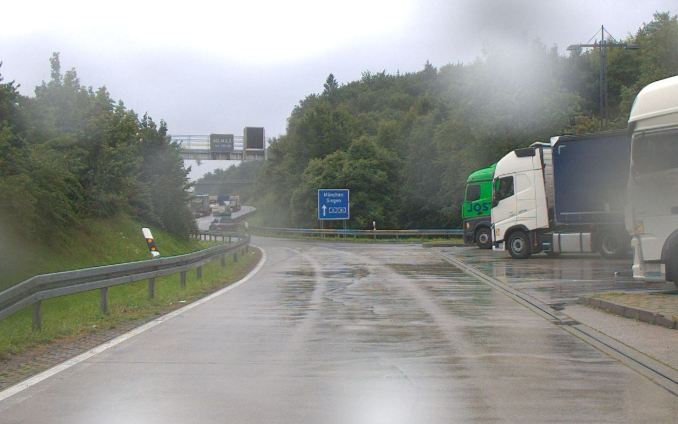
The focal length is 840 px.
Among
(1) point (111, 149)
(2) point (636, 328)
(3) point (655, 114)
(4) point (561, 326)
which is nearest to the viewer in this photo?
(2) point (636, 328)

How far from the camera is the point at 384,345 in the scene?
396 inches

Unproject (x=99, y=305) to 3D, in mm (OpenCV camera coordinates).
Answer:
(-4281, 1592, 15177)

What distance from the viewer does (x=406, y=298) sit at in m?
16.2

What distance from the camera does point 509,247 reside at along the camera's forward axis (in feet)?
101

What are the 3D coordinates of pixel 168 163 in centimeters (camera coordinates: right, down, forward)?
(-720, -196, 3569)

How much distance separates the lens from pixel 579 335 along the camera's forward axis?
11094 millimetres

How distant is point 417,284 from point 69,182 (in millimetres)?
10093

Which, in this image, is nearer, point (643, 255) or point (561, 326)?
point (561, 326)

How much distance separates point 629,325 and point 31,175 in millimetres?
13021

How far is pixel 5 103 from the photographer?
19162mm

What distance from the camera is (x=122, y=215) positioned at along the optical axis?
1275 inches

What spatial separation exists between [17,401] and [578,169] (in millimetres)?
23594

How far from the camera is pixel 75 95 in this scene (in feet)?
80.5

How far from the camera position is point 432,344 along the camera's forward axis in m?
10.1

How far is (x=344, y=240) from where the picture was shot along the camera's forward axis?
61317mm

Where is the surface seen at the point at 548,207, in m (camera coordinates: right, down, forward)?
(7.45, -0.16, 29.42)

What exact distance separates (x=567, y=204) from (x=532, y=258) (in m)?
2.44

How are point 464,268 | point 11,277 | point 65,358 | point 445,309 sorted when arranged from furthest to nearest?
point 464,268 → point 11,277 → point 445,309 → point 65,358

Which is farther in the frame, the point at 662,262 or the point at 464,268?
the point at 464,268

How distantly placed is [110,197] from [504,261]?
14072mm

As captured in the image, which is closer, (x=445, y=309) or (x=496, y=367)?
(x=496, y=367)

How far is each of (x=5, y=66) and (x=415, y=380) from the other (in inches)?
613
